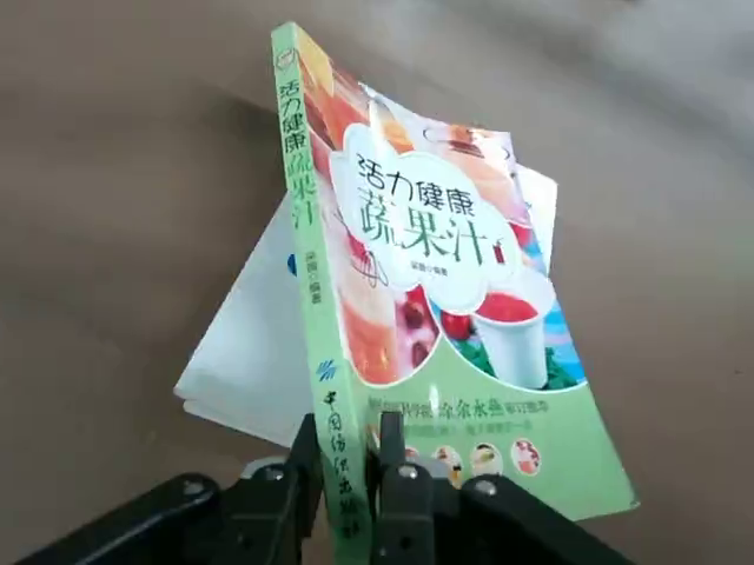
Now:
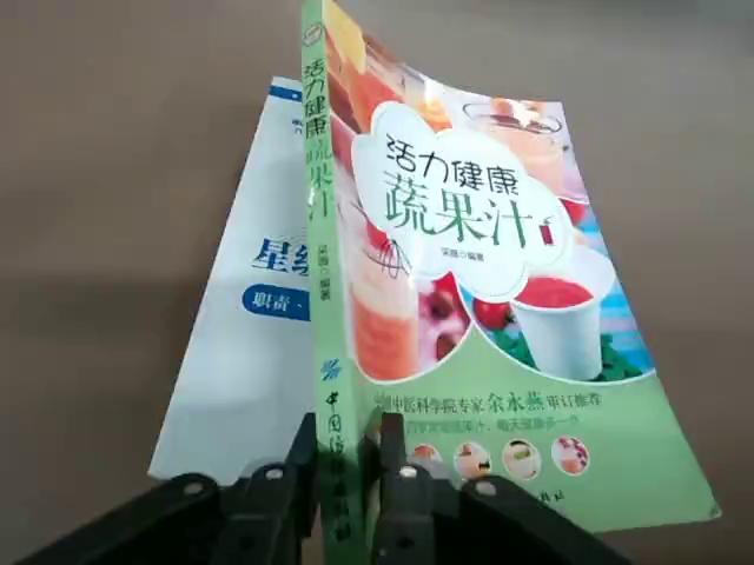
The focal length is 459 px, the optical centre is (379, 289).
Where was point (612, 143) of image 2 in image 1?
[620, 223]
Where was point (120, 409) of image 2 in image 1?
[143, 330]
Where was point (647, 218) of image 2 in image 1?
[636, 295]
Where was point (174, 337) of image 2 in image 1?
[206, 281]
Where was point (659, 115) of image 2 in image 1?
[663, 212]
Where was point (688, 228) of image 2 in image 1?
[668, 314]
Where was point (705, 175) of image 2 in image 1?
[691, 274]
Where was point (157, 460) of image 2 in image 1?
[183, 379]
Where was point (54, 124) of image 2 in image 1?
[138, 62]
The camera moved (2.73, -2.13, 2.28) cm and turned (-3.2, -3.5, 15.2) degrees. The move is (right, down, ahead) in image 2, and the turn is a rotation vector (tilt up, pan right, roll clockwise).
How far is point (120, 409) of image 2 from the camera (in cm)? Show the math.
Match in image 1: (143, 330)
Lens distortion: small
With the camera's turn undone = (143, 330) rotated by (3.2, 3.5, -15.2) degrees = (193, 358)
Shift in x = 193 - 120 = 73 px
Pixels from centre = 193 - 379 = -186 px
Depth = (focal length × move right - pixels from centre × move ahead) / shift = (459 × 2.73 - (-186) × 2.28) / 73 = (1253.07 - (-424.08)) / 73 = 1677.15 / 73 = 23.0 cm
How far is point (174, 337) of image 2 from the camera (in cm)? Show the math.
Match in image 1: (206, 281)
Lens distortion: small
With the camera's turn undone = (206, 281) rotated by (3.2, 3.5, -15.2) degrees = (238, 297)
Shift in x = 238 - 174 = 64 px
Pixels from centre = 238 - 379 = -141 px
Depth = (focal length × move right - pixels from centre × move ahead) / shift = (459 × 2.73 - (-141) × 2.28) / 64 = (1253.07 - (-321.48)) / 64 = 1574.55 / 64 = 24.6 cm
